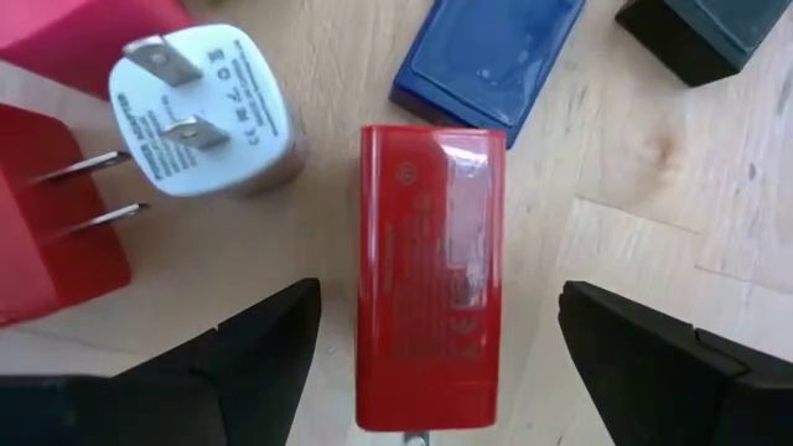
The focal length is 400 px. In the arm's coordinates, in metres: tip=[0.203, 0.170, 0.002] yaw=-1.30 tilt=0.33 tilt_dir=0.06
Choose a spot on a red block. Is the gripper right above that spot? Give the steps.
Red block: pixel (431, 285)
Where the gripper would land: (436, 291)
Error right in the picture: about -0.006 m
Error up in the picture: about 0.008 m
Picture right, in the arm's axes = (cos(yaw), sin(yaw)) = (cos(-1.30), sin(-1.30)) = (0.267, -0.964)
Picture up, in the arm's axes = (-sin(yaw), cos(yaw)) = (0.964, 0.267)
Move = error right * picture right + error up * picture up = -0.006 * (0.267, -0.964) + 0.008 * (0.964, 0.267) = (0.006, 0.008) m
New position = tip + move = (0.203, 0.170) + (0.006, 0.008) = (0.209, 0.178) m
Distance to move = sqrt(0.006^2 + 0.008^2) = 0.010 m
Lined up (within 0.02 m)? 0.010 < 0.02, so yes
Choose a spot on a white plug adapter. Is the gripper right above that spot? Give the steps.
White plug adapter: pixel (203, 118)
Where the gripper would land: (436, 291)
Error right in the picture: about -0.051 m
Error up in the picture: about 0.040 m
Picture right, in the arm's axes = (cos(yaw), sin(yaw)) = (cos(-1.30), sin(-1.30)) = (0.267, -0.964)
Picture up, in the arm's axes = (-sin(yaw), cos(yaw)) = (0.964, 0.267)
Move = error right * picture right + error up * picture up = -0.051 * (0.267, -0.964) + 0.040 * (0.964, 0.267) = (0.025, 0.060) m
New position = tip + move = (0.203, 0.170) + (0.025, 0.060) = (0.228, 0.230) m
Distance to move = sqrt(0.025^2 + 0.060^2) = 0.065 m
Lined up (within 0.02 m)? 0.065 >= 0.02, so no
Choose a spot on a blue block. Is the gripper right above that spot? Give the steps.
Blue block: pixel (488, 62)
Where the gripper would land: (436, 291)
Error right in the picture: about 0.011 m
Error up in the picture: about 0.059 m
Picture right, in the arm's axes = (cos(yaw), sin(yaw)) = (cos(-1.30), sin(-1.30)) = (0.267, -0.964)
Picture up, in the arm's axes = (-sin(yaw), cos(yaw)) = (0.964, 0.267)
Move = error right * picture right + error up * picture up = 0.011 * (0.267, -0.964) + 0.059 * (0.964, 0.267) = (0.060, 0.005) m
New position = tip + move = (0.203, 0.170) + (0.060, 0.005) = (0.263, 0.175) m
Distance to move = sqrt(0.060^2 + 0.005^2) = 0.060 m
Lined up (within 0.02 m)? 0.060 >= 0.02, so no
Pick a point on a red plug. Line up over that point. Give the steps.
Red plug: pixel (51, 223)
Where the gripper would land: (436, 291)
Error right in the picture: about -0.088 m
Error up in the picture: about 0.020 m
Picture right, in the arm's axes = (cos(yaw), sin(yaw)) = (cos(-1.30), sin(-1.30)) = (0.267, -0.964)
Picture up, in the arm's axes = (-sin(yaw), cos(yaw)) = (0.964, 0.267)
Move = error right * picture right + error up * picture up = -0.088 * (0.267, -0.964) + 0.020 * (0.964, 0.267) = (-0.004, 0.090) m
New position = tip + move = (0.203, 0.170) + (-0.004, 0.090) = (0.199, 0.260) m
Distance to move = sqrt((-0.004)^2 + 0.090^2) = 0.090 m
Lined up before moving (within 0.02 m)? 0.090 >= 0.02, so no
